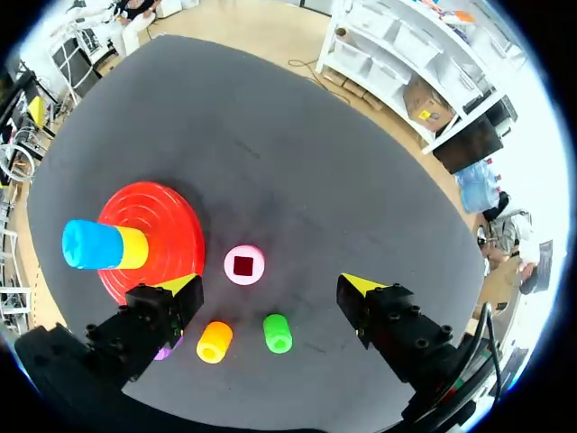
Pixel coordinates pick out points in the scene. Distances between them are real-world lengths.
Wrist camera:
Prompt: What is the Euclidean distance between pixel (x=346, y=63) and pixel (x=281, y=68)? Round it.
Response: 118 centimeters

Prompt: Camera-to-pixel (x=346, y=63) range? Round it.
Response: 100 centimeters

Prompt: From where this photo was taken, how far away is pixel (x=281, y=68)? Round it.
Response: 28 centimeters

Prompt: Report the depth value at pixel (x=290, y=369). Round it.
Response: 19 centimeters

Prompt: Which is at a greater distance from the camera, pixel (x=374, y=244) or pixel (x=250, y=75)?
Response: Pixel (x=250, y=75)

